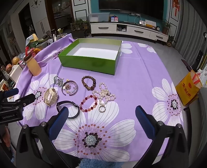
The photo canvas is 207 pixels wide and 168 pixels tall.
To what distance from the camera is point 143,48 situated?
1.564 ft

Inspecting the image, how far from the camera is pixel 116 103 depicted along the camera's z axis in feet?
0.816

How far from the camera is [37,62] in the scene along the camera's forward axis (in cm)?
35.3

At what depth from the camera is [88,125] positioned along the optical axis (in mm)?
208

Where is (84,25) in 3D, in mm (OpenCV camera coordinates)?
(-452, -1446, 1555)

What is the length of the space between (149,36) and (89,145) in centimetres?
219.2

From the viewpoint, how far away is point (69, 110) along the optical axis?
0.781ft

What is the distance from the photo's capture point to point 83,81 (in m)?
0.302

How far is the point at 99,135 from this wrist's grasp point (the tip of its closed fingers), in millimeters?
125

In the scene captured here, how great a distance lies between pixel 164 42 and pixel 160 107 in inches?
91.96

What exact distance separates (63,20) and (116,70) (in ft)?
11.851

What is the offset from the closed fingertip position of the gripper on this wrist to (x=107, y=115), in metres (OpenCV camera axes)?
(0.015, 0.057, 0.097)

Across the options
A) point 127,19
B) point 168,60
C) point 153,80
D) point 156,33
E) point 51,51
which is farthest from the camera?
point 127,19

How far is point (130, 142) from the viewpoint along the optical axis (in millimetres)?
169

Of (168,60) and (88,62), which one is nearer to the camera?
(88,62)

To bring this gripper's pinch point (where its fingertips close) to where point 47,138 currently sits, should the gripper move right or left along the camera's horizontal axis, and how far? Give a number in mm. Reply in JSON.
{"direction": "left", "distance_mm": 48}

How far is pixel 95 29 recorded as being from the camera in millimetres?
1543

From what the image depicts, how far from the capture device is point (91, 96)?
0.868ft

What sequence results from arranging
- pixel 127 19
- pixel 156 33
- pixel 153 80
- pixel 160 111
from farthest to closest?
pixel 127 19 → pixel 156 33 → pixel 153 80 → pixel 160 111

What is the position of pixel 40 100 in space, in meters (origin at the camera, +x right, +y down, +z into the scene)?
(-0.267, 0.070, 0.260)

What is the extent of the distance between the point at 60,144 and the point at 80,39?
53.7 cm

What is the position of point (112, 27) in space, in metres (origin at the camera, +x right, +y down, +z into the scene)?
(0.220, -1.285, 1.447)

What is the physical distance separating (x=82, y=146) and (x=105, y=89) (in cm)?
19.9

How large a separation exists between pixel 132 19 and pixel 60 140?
2.356 meters

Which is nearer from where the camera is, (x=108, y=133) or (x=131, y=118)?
(x=108, y=133)

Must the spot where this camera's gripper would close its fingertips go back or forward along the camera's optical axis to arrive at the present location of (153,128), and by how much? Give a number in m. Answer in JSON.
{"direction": "back", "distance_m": 0.072}

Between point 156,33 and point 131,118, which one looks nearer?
point 131,118
